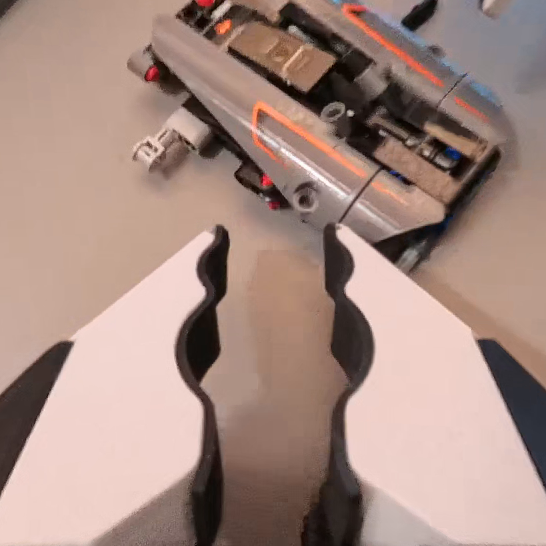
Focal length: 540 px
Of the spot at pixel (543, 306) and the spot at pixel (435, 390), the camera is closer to the spot at pixel (435, 390).
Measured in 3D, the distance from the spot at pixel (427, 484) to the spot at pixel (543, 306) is 110 mm.
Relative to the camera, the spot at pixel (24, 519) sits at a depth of 64 mm.
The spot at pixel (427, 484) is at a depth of 68 mm.
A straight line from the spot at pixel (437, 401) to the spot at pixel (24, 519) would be 58 mm long.
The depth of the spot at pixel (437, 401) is 80 mm.
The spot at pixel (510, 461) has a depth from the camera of 71 mm.
